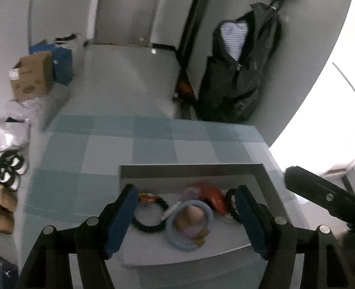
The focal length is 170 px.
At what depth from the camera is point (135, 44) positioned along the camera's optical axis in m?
1.996

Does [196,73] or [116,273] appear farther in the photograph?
[196,73]

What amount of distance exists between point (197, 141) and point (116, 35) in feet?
7.644

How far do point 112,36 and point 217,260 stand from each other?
8.311ft

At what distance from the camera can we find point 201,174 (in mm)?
192

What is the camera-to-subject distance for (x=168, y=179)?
0.187 metres

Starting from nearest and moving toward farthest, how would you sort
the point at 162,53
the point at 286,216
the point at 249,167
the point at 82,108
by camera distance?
the point at 286,216 < the point at 249,167 < the point at 82,108 < the point at 162,53

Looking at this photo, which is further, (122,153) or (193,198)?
(122,153)

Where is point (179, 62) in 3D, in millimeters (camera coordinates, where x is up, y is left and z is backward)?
(997, -11, -1851)

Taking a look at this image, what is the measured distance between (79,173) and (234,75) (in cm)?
47.2

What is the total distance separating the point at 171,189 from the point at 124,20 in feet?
7.877

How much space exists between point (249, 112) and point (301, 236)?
0.532m

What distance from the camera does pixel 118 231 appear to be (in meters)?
0.075

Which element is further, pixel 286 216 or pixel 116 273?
pixel 286 216

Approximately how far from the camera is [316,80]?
28.1 cm

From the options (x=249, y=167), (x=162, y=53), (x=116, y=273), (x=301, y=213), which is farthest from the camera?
(x=162, y=53)

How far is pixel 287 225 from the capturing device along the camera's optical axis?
2.41 inches

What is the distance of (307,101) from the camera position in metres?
0.329

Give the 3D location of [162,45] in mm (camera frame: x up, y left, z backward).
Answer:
(1401, 222, -2077)

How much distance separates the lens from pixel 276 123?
43.4 centimetres

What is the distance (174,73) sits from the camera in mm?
1574

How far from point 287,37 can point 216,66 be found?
26.1cm

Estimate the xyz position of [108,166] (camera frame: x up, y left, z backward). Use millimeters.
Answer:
(-30, 98, -221)
